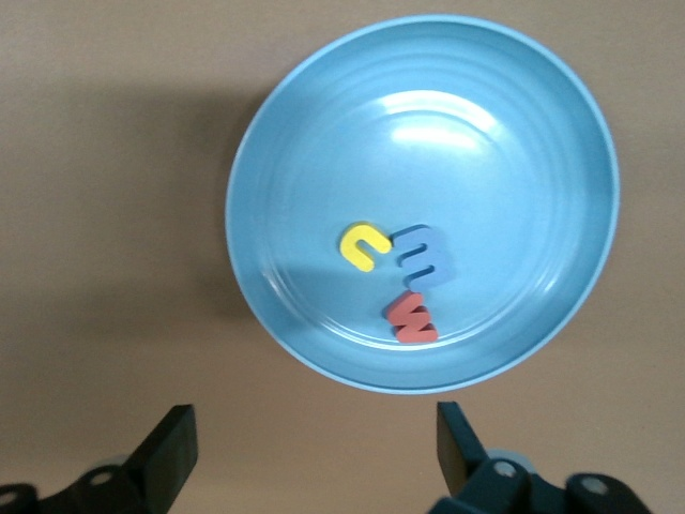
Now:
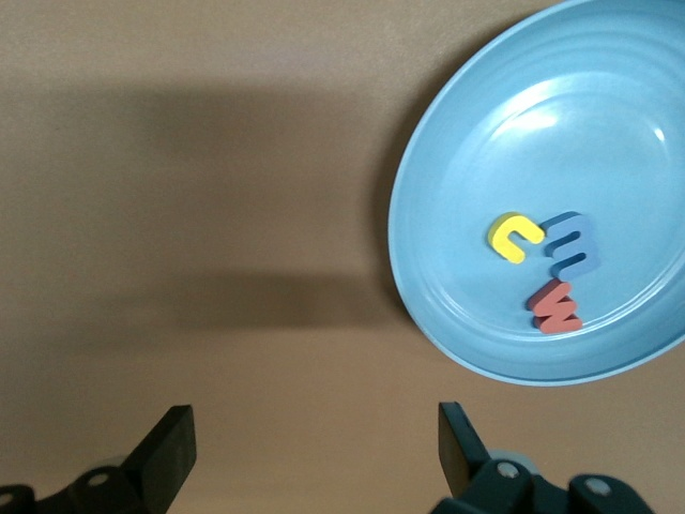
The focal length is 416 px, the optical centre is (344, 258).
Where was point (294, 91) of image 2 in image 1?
[146, 87]
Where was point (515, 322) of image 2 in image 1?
[373, 330]
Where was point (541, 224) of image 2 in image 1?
[390, 235]
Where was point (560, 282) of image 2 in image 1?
[411, 292]
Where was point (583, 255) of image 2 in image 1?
[432, 267]
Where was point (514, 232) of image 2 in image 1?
[361, 241]
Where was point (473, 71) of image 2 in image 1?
[301, 80]
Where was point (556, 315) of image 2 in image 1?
[410, 325]
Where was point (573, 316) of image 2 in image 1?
[428, 326]
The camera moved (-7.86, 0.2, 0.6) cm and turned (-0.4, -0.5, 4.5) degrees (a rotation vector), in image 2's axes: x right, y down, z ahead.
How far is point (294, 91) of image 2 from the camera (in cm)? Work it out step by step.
In image 1: (146, 87)
Lens distortion: small
With the camera's turn undone = (146, 87) rotated by (0.4, 0.5, -4.5) degrees = (137, 100)
Shift in x = 137 - 294 = -157 px
Pixels from centre = 137 - 344 = -207 px
Depth = (focal length · move right - pixels from centre · move ahead) / shift = (416 · (-7.86) - (-207) · 0.6) / (-157) = (-3269.76 - (-124.2)) / (-157) = -3145.56 / (-157) = 20.0 cm
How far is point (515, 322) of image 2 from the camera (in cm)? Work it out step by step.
In image 1: (373, 330)
Lens distortion: small
With the camera's turn undone = (373, 330) rotated by (0.4, 0.5, -4.5) degrees = (382, 324)
Shift in x = 382 - 515 = -133 px
Pixels from centre = 382 - 344 = 38 px
Depth = (focal length · move right - pixels from centre · move ahead) / shift = (416 · (-7.86) - 38 · 0.6) / (-133) = (-3269.76 - 22.8) / (-133) = -3292.56 / (-133) = 24.8 cm
